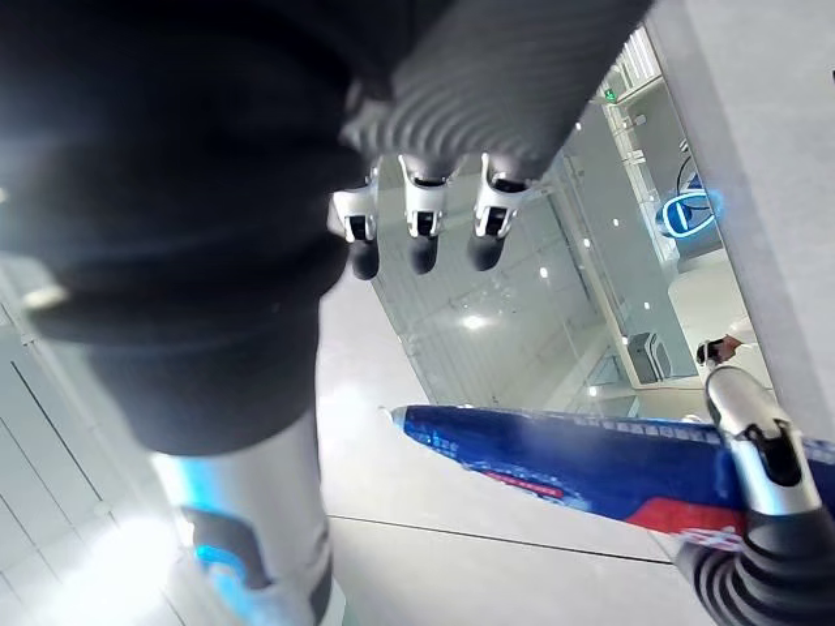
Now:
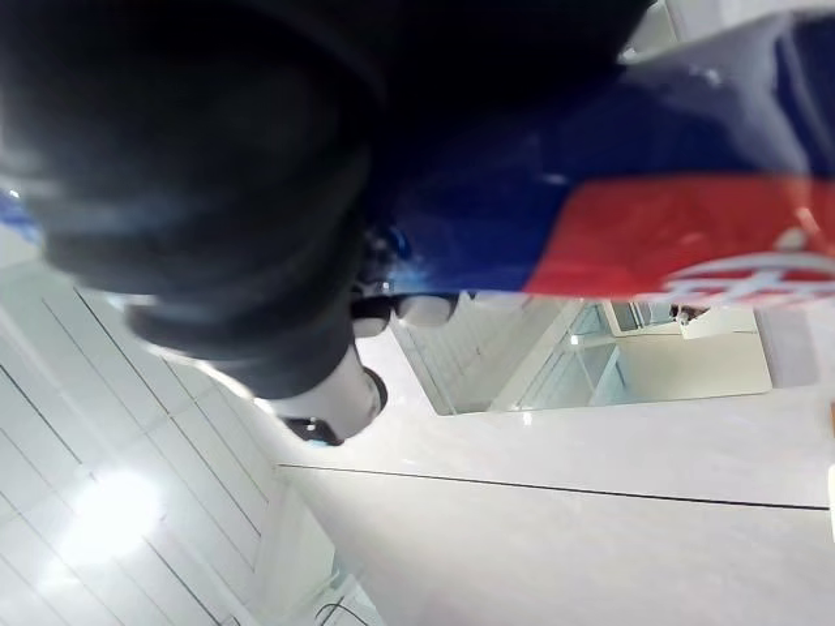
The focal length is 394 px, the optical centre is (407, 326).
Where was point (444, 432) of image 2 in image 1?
[468, 487]
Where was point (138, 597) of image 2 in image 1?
out of view
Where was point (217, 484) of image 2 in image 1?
hidden
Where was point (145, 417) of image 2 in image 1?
hidden
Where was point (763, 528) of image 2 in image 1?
hidden
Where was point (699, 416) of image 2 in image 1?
hidden
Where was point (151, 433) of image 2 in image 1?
hidden
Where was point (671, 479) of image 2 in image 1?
hidden
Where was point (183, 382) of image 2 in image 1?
hidden
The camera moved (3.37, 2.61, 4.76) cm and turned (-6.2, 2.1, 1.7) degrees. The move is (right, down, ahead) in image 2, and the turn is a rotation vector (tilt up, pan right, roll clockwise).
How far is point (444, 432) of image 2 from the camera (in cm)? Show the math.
Match in image 1: (468, 487)
Lens distortion: small
With the camera's turn undone = (468, 487) rotated by (6.2, -2.1, -1.7) degrees = (455, 437)
Parallax in x = 455 − 444 = 11 px
Pixels from centre = 455 − 407 = 48 px
Depth = (focal length × move right − pixels from centre × move ahead) / parallax = (394 × 3.37 − 48 × 4.76) / 11 = (1327.78 − 228.48) / 11 = 1099.3 / 11 = 99.9 cm
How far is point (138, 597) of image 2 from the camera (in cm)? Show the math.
Match in image 1: out of view, so can't triangulate
Estimated depth ≈ 200.6 cm
